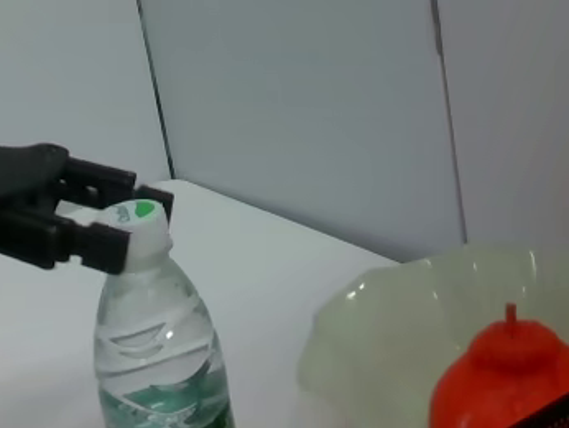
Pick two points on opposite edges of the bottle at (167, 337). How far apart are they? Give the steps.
Real size ≈ 5.6 cm
Edges: (94, 349), (214, 330)
Apparent size = √((214 − 94)² + (349 − 330)²) = 121 px
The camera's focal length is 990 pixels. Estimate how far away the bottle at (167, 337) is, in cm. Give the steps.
Depth = focal length × real size ÷ apparent size = 990 × 5.6 ÷ 121 = 45.8 cm
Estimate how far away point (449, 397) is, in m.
0.494
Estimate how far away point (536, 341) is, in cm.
48.8
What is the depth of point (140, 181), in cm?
105.4
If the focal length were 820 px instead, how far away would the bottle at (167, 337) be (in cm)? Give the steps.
Depth = focal length × real size ÷ apparent size = 820 × 5.6 ÷ 121 = 38.0 cm
